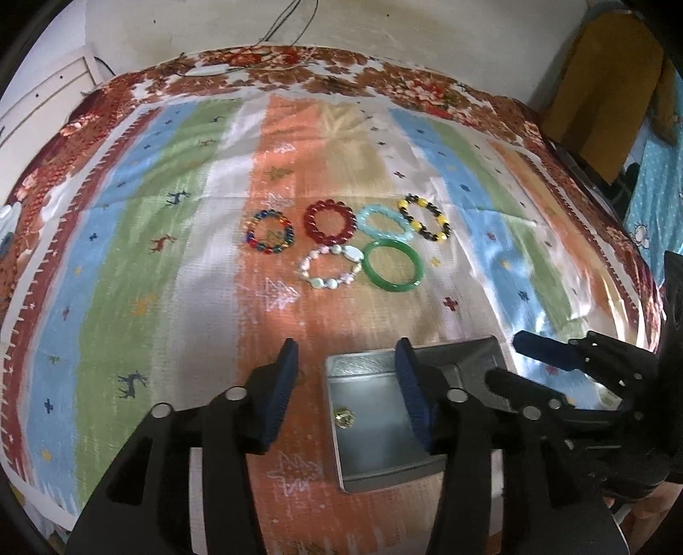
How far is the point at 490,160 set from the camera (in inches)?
22.51

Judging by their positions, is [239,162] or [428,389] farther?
[239,162]

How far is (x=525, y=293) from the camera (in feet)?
1.073

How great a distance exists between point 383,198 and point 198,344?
11.75 inches

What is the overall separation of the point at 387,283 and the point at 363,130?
1.220 feet

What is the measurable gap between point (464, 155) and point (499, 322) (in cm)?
44.4

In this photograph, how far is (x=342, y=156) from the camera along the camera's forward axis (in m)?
0.406

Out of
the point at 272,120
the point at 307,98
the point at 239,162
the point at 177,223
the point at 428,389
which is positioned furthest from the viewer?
the point at 307,98

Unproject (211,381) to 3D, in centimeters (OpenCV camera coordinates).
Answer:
(-11.3, 8.2, 18.7)

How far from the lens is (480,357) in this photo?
0.642 feet

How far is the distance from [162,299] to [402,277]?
260 millimetres

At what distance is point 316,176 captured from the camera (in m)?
0.361

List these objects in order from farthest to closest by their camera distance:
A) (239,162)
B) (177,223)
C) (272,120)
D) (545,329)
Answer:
(272,120)
(239,162)
(545,329)
(177,223)

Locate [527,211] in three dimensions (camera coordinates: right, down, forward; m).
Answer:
(0.412, -0.161, 0.476)

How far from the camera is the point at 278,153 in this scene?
0.379m

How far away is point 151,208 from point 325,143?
0.309m

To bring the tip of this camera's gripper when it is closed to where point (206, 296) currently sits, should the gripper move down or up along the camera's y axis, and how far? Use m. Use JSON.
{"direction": "up", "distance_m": 0.021}

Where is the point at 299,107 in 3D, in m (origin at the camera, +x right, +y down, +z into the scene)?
(-0.104, -0.391, 0.490)

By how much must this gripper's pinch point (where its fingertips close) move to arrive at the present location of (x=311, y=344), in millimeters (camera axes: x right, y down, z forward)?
(-31, 22, 102)

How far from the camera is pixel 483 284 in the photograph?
0.314 meters

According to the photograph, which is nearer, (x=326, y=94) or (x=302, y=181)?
(x=302, y=181)

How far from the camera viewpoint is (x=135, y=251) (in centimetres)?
23.5

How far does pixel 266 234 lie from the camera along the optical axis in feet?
0.946

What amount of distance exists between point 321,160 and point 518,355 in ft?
1.310

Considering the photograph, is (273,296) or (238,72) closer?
(273,296)

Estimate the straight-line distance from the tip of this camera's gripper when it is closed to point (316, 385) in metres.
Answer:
0.101

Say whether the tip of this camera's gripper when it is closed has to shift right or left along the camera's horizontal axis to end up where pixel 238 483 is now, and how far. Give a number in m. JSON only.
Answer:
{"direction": "left", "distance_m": 0.023}
